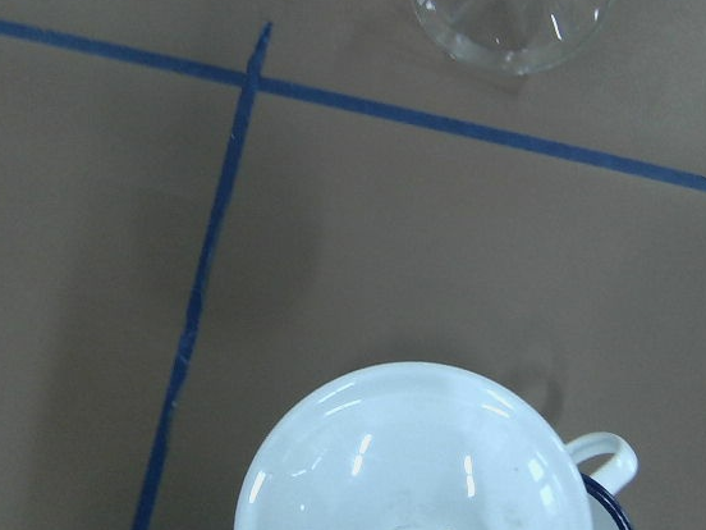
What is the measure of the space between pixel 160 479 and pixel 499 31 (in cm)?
31.1

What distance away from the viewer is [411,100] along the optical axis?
32.7 cm

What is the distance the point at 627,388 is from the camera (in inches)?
13.12

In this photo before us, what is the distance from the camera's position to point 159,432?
1.095 ft

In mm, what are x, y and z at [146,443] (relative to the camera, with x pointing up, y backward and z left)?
(-99, -334, 115)

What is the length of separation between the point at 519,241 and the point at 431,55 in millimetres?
113

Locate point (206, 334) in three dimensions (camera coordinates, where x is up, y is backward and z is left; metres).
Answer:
(-0.039, -0.332, 0.081)

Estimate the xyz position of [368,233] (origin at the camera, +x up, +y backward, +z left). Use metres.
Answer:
(0.017, -0.330, -0.009)

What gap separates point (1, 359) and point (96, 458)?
0.076 m

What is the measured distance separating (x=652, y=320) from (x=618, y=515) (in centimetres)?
11.0

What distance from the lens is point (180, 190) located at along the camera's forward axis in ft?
1.080

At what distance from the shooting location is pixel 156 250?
331 millimetres

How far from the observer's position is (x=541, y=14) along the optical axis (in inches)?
12.79

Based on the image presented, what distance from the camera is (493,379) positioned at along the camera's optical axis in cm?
33.4

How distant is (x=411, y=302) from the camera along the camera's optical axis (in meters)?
0.332

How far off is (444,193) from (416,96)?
0.055 m

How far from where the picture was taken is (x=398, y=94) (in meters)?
0.327

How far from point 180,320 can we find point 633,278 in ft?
0.836
